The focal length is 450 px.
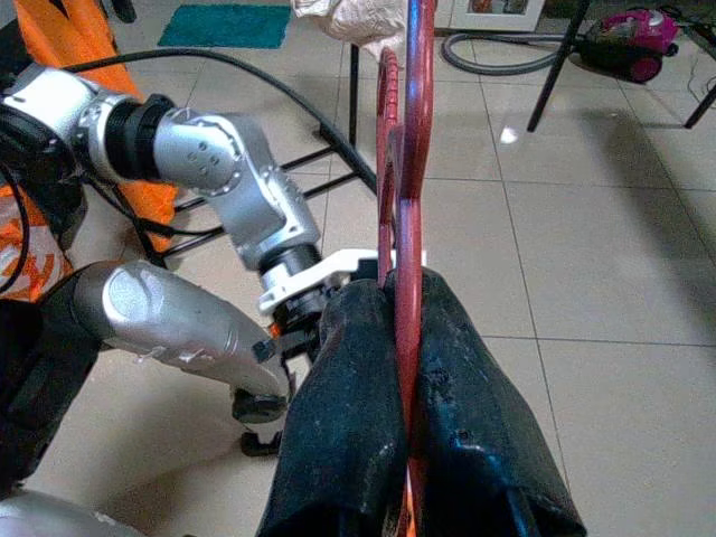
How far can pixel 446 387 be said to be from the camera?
0.064 metres

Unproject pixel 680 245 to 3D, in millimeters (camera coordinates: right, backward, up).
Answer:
(829, -1131, 49)

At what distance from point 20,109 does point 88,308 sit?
204 mm

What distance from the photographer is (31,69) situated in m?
0.322

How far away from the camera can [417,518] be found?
2.62 inches

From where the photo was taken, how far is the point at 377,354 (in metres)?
0.067

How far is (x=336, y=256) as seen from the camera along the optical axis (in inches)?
11.81

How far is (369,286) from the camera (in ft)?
0.273

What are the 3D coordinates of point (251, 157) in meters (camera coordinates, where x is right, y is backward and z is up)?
(-0.074, -0.327, 0.078)

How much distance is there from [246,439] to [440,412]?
93.1 cm

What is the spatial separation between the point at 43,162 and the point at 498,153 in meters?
1.228

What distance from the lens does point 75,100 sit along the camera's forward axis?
0.325 meters

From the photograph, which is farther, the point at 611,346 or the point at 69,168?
the point at 611,346

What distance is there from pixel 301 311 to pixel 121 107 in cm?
20.1

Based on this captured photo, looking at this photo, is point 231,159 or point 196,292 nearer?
point 231,159

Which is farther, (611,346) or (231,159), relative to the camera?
(611,346)

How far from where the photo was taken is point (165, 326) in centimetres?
47.5
